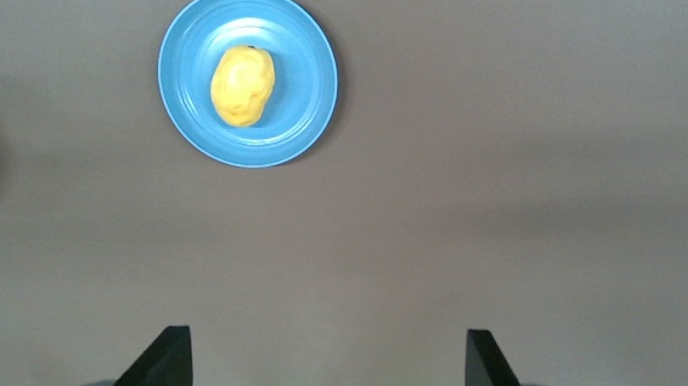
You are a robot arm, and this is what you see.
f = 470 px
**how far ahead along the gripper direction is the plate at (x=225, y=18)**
38.2 centimeters.

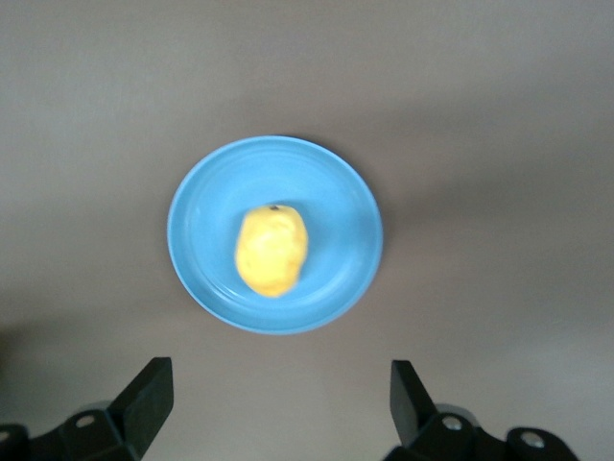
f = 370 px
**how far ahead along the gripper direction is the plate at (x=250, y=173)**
19.6 centimeters.

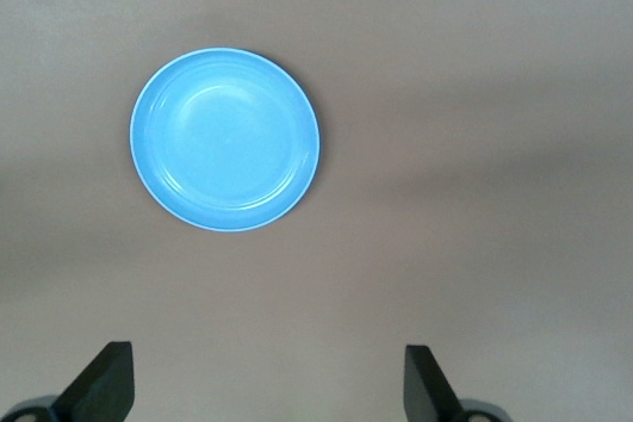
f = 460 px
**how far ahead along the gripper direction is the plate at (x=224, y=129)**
35.5 centimeters.

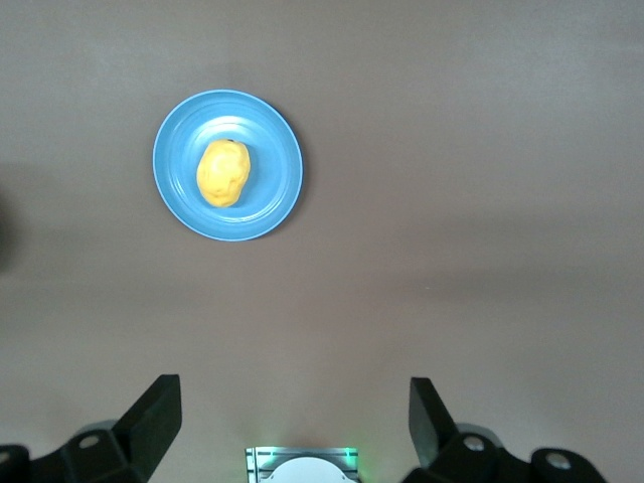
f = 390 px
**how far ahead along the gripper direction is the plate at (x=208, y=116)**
38.2 centimeters.

